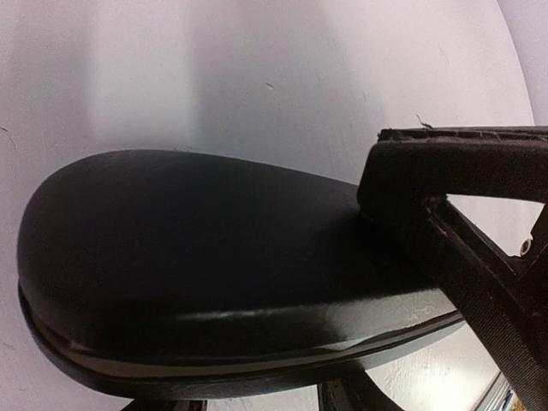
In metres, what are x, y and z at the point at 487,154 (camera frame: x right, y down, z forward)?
(0.038, -0.008, 0.041)

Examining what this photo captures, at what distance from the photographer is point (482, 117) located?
0.773 ft

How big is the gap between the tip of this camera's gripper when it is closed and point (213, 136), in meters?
0.078

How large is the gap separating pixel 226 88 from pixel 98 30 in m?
0.055

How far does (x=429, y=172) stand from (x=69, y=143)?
9.8cm

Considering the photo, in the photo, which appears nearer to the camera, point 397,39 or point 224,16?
point 224,16

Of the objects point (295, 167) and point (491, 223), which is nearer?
point (295, 167)

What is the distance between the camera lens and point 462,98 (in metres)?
0.211

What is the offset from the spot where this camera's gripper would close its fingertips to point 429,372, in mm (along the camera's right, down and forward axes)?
(128, 81, 83)

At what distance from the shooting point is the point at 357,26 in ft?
0.471

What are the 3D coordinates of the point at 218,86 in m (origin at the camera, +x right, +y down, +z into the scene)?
(-0.018, -0.043, 0.103)

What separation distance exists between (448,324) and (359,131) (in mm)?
97

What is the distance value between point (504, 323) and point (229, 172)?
0.074 m

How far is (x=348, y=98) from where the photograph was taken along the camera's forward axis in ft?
0.443

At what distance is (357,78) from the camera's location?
0.458 ft

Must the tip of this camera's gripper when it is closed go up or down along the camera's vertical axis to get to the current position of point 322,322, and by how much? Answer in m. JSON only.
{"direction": "up", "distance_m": 0.029}

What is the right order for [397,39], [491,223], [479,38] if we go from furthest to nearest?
[479,38]
[491,223]
[397,39]

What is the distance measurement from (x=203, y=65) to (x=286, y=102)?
0.123 feet

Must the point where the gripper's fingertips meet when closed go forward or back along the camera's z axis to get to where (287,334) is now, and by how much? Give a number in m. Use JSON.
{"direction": "back", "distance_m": 0.042}

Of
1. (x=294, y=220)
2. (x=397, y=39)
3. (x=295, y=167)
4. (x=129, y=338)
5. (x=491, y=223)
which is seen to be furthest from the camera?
(x=491, y=223)

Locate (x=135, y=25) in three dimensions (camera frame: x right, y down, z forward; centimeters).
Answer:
(-4.8, -6.5, 8.7)

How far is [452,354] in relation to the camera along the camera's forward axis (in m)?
0.196

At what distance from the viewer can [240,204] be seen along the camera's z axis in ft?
0.217

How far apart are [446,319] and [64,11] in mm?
170

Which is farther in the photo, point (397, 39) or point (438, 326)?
point (397, 39)

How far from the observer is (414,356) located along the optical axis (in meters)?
0.164

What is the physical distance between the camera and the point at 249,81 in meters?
0.109
